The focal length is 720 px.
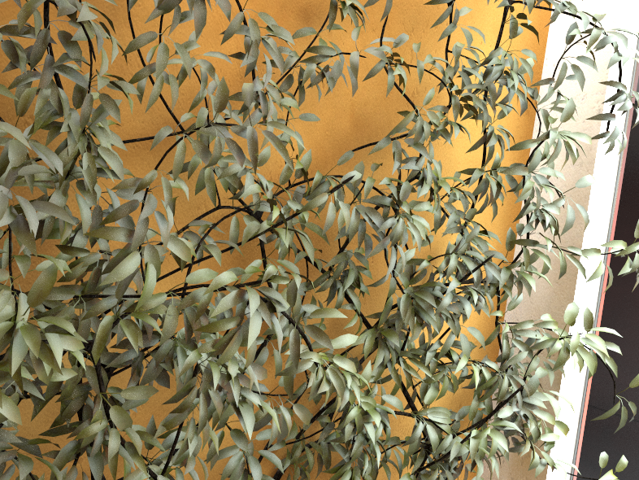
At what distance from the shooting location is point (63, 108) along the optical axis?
1.30 m

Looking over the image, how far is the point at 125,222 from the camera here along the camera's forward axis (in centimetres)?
146

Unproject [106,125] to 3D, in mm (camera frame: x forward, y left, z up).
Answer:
(1363, 407, 218)

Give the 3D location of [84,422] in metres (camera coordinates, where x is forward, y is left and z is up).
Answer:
(1.36, 0.45, -0.35)

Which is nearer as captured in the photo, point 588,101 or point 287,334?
point 287,334

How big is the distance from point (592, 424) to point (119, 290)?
519 cm

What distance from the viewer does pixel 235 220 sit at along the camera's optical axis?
62.6 inches

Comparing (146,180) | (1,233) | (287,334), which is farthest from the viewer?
(287,334)

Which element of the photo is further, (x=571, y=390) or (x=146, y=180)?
(x=571, y=390)

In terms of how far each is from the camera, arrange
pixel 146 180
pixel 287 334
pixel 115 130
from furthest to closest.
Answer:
pixel 287 334, pixel 115 130, pixel 146 180

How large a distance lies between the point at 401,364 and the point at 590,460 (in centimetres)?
439

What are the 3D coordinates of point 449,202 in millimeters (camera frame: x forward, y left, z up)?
(1938, -349, 101)

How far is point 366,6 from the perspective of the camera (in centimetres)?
181

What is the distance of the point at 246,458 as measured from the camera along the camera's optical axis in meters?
1.78

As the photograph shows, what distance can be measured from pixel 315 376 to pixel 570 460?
1213mm

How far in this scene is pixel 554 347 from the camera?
1.90 meters

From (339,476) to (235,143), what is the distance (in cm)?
98

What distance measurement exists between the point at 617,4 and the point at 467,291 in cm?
105

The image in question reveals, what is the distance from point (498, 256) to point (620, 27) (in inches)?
34.0

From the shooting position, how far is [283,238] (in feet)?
4.58

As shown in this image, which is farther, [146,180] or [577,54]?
[577,54]

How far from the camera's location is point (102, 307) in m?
1.26

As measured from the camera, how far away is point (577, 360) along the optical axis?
6.22 feet
